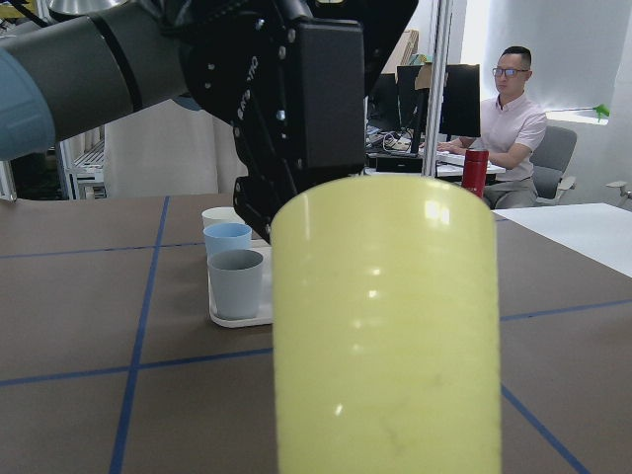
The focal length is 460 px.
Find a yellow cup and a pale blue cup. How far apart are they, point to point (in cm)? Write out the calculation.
Yellow cup: at (387, 379), depth ≈ 12.3 cm
Pale blue cup: at (224, 236), depth ≈ 76.4 cm
Difference in the image plane ≈ 17.8 cm
Depth difference = 76.4 - 12.3 = 64.1 cm
Total distance = √(difference in the image plane² + depth difference²) = √(17.8² + 64.1²) = 66.5 cm
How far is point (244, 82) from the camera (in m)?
0.258
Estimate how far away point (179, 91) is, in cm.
31.0
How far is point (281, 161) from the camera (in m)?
0.231
